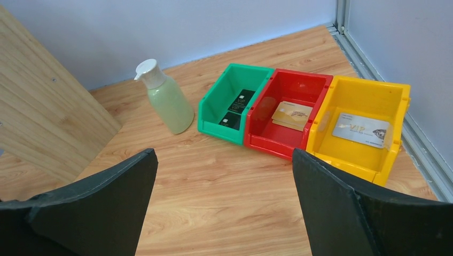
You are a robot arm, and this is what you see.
Starting at the card at (364, 130) in the picture, which direction, right or left, leads horizontally to the pale green bottle at (172, 106)? -> left
If someone at the camera is told to take the leftmost of the two, which do they pick, the card at (364, 130) or the pale green bottle at (172, 106)? -> the pale green bottle
